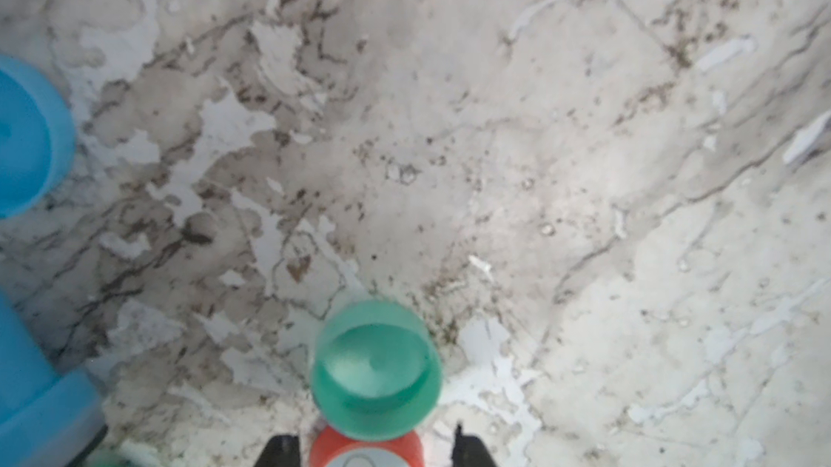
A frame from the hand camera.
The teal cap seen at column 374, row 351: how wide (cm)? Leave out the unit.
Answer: 2.7
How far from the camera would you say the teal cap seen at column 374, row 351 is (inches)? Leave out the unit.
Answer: 4.0
